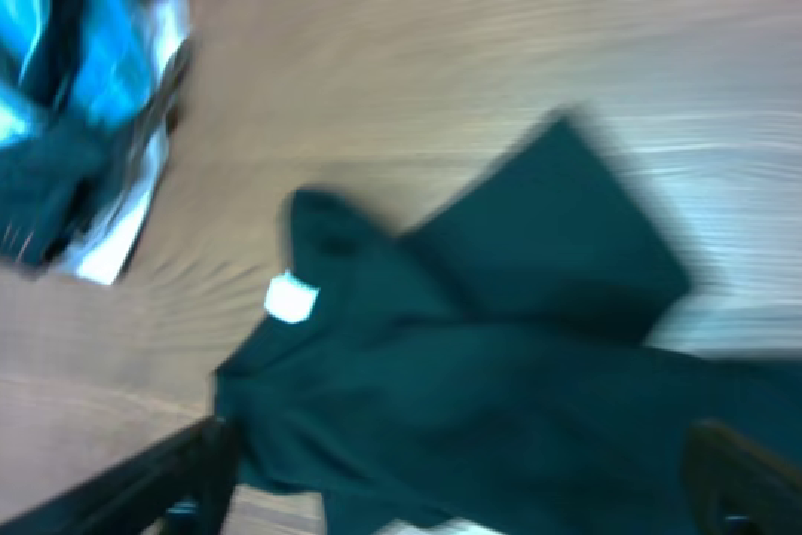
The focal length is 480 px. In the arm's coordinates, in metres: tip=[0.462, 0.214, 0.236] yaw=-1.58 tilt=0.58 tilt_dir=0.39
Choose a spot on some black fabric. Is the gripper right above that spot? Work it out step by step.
Black fabric: pixel (455, 399)
Going straight down, the gripper lands at: (543, 357)
Gap right in the image ≈ -0.057 m
Gap up in the image ≈ -0.029 m
Image right, in the arm's axes = (cos(yaw), sin(yaw)) = (cos(-1.58), sin(-1.58)) = (-0.009, -1.000)
Image up, in the arm's axes = (-sin(yaw), cos(yaw)) = (1.000, -0.009)
Move = gap right * image right + gap up * image up = -0.057 * (-0.009, -1.000) + (-0.029) * (1.000, -0.009) = (-0.028, 0.057) m
Goal = tip + move = (0.462, 0.214) + (-0.028, 0.057) = (0.434, 0.271) m
Distance to move = sqrt((-0.028)^2 + 0.057^2) = 0.064 m
Lined up (within 0.02 m)? 0.064 >= 0.02, so no
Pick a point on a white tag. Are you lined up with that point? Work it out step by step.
White tag: pixel (290, 297)
Going straight down, the gripper lands at: (543, 357)
Gap right in the image ≈ -0.193 m
Gap up in the image ≈ 0.037 m
Image right, in the arm's axes = (cos(yaw), sin(yaw)) = (cos(-1.58), sin(-1.58)) = (-0.009, -1.000)
Image up, in the arm's axes = (-sin(yaw), cos(yaw)) = (1.000, -0.009)
Move = gap right * image right + gap up * image up = -0.193 * (-0.009, -1.000) + 0.037 * (1.000, -0.009) = (0.039, 0.193) m
Goal = tip + move = (0.462, 0.214) + (0.039, 0.193) = (0.501, 0.407) m
Distance to move = sqrt(0.039^2 + 0.193^2) = 0.197 m
Lined up (within 0.02 m)? 0.197 >= 0.02, so no
